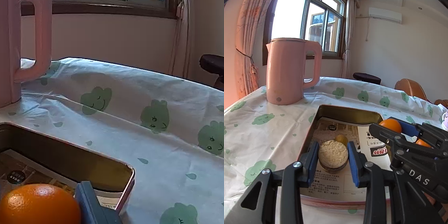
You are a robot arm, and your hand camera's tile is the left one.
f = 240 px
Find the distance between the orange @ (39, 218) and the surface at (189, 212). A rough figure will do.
Around 18 centimetres
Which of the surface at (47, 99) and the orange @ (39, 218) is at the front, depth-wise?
The orange @ (39, 218)
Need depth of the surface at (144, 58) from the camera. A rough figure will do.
Around 196 centimetres
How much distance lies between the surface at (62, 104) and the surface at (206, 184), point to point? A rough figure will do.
Around 24 centimetres
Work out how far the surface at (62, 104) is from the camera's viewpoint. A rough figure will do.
Around 37 centimetres
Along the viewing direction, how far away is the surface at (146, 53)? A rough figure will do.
Around 197 centimetres
